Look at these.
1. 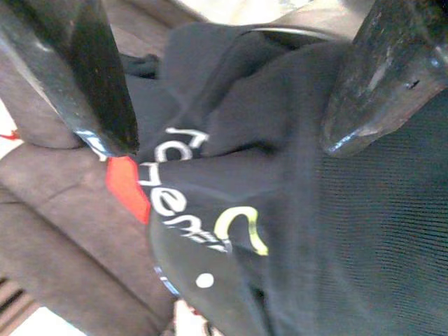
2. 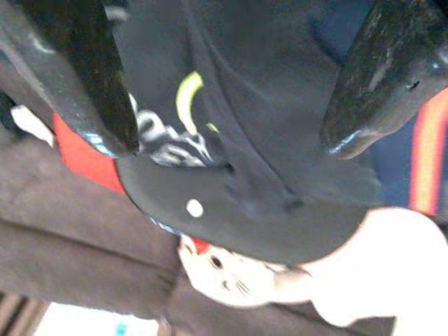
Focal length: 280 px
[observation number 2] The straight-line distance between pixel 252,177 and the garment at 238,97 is 7.5 cm.
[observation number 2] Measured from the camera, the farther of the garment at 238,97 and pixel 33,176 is pixel 33,176.
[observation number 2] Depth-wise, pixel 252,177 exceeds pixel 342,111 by 11.4 cm.
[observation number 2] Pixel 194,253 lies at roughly 82.4 cm from the camera.
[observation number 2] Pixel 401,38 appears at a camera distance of 6.2 cm.
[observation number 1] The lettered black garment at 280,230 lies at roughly 13.4 cm from the camera.
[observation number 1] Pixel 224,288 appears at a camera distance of 36.5 cm.
